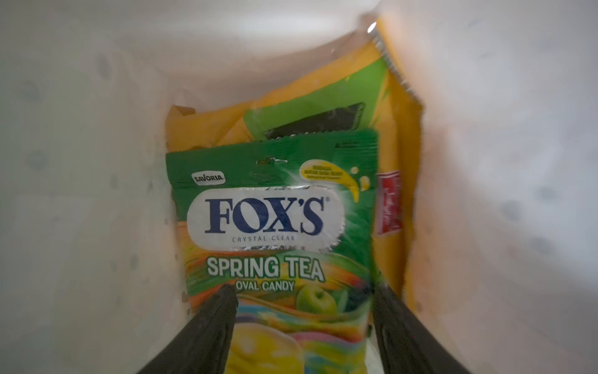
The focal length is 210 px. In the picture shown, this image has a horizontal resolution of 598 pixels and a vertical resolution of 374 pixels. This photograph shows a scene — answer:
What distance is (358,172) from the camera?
0.106 meters

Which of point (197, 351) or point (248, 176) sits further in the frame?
point (248, 176)

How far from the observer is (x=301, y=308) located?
117 millimetres

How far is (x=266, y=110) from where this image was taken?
118 millimetres

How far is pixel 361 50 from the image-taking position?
0.099 m

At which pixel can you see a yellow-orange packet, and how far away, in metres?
[394,129], 0.101 metres

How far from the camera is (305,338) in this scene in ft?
0.375

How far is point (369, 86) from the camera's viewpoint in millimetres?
97

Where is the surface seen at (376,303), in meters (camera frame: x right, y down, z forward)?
(0.032, 0.051, 0.091)

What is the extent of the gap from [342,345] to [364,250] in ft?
0.158

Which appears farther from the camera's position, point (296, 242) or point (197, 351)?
point (296, 242)

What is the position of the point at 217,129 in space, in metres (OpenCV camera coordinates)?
(-0.054, -0.029, 0.132)

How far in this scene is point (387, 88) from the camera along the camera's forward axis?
0.318ft

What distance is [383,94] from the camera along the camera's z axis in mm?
97

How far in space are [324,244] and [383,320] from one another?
4.2 centimetres

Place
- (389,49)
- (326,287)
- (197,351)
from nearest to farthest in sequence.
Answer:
(197,351)
(389,49)
(326,287)

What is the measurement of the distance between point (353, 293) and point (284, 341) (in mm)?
47

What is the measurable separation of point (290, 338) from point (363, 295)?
0.155 feet
